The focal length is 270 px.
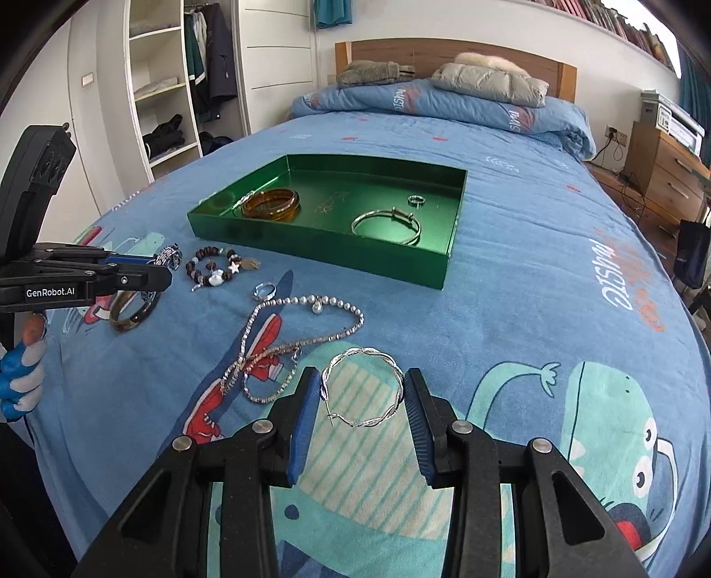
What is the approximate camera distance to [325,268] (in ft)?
0.76

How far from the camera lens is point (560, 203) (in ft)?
1.17

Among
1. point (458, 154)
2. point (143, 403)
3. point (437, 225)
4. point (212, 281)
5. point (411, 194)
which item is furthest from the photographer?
point (458, 154)

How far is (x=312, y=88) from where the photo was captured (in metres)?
1.57

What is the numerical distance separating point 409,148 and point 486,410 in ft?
1.89

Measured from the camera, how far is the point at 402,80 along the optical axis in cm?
104.6

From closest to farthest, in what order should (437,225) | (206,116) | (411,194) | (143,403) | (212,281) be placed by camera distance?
(143,403) < (212,281) < (437,225) < (411,194) < (206,116)

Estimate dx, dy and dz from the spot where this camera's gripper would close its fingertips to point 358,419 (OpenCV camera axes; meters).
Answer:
(-0.003, 0.029, 0.016)

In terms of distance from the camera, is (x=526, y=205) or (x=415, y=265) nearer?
(x=415, y=265)

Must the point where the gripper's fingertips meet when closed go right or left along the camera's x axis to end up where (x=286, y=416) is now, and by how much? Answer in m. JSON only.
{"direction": "left", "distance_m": 0.026}

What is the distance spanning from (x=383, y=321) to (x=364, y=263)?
0.185ft

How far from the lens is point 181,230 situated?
318 mm

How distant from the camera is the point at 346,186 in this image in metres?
0.35

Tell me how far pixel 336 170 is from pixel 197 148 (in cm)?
129.1

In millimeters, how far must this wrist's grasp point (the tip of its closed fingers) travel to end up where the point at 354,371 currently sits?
37

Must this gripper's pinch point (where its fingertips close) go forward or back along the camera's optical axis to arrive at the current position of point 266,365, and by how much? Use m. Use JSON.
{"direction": "forward", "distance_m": 0.043}

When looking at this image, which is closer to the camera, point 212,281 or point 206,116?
point 212,281

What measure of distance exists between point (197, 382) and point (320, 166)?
1.211 ft

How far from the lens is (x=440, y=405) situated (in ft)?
0.29

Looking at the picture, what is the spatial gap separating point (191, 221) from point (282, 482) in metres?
0.32

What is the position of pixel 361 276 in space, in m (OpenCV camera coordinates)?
(0.000, -0.022, 0.223)

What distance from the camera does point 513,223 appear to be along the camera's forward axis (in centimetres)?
29.0

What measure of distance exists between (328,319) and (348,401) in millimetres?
64

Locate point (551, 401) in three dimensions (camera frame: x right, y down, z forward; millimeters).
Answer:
(119, 62, 135)

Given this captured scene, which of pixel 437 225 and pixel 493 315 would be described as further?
pixel 437 225

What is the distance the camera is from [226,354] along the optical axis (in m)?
0.18

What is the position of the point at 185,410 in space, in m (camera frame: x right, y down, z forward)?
(-0.120, 0.072, 0.147)
